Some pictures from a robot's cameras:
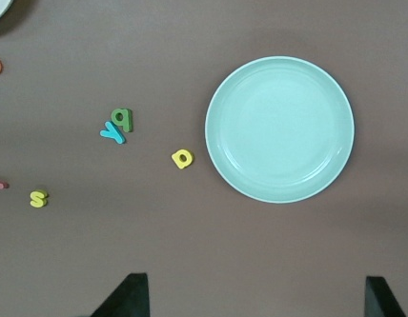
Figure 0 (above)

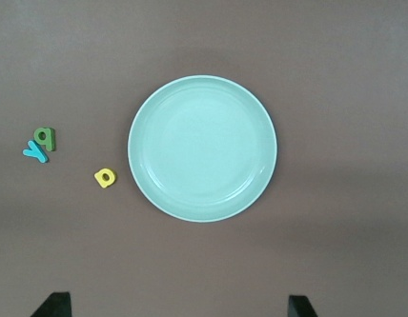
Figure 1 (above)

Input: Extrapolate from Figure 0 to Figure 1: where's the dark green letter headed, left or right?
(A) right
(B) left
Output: (B)
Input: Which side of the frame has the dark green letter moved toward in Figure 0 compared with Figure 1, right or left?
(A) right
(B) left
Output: (A)
